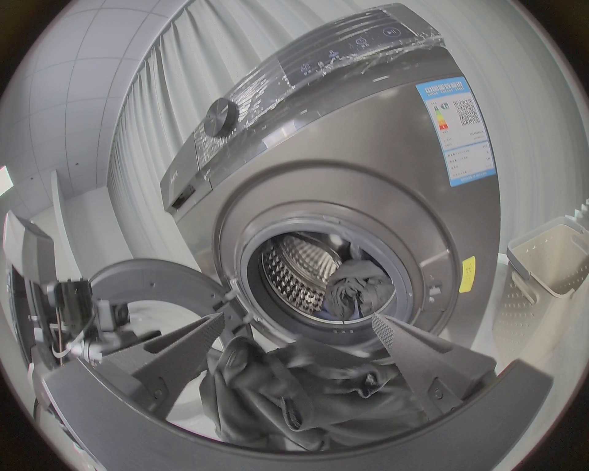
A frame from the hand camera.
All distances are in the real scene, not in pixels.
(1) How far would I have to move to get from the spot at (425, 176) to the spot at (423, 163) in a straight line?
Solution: 0.014 m
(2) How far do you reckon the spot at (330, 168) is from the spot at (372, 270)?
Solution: 0.301 m
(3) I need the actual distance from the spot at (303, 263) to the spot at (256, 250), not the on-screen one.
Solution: 0.349 m
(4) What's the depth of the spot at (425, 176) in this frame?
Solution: 0.131 m
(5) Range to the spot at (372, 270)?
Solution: 0.371 m
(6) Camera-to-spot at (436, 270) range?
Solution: 0.165 m
